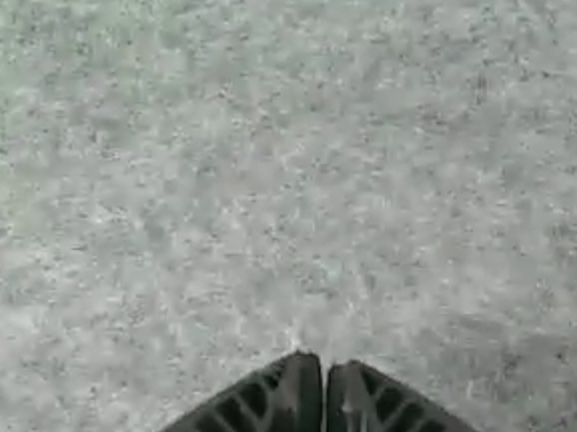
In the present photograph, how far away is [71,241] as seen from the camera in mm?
233

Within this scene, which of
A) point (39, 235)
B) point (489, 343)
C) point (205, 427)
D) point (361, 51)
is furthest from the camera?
point (361, 51)

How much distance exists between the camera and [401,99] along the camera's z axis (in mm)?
246

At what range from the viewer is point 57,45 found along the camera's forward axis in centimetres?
27.3

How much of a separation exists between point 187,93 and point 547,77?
10.0 cm

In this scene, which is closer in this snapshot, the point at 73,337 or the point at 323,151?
the point at 73,337

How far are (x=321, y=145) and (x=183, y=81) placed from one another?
4.6cm

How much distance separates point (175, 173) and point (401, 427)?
137mm

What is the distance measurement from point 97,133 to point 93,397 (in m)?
0.077

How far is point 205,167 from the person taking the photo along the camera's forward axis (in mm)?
241

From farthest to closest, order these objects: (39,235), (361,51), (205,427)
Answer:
(361,51) → (39,235) → (205,427)

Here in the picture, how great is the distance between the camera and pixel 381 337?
0.207 meters

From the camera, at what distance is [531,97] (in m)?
0.241

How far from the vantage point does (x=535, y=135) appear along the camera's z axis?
23.4 centimetres

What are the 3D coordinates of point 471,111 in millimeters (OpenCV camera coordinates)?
(49, -29, 241)

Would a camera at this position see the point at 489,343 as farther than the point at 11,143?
No

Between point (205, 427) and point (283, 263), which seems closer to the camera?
point (205, 427)

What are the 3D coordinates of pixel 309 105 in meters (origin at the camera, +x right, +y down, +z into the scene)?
(0.006, -0.031, 0.249)

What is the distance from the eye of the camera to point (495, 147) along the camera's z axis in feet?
0.765

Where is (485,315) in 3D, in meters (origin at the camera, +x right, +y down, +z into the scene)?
(0.046, 0.023, 0.206)

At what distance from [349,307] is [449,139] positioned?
0.056m

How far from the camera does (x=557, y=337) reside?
20.0 cm

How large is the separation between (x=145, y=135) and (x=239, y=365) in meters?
0.075
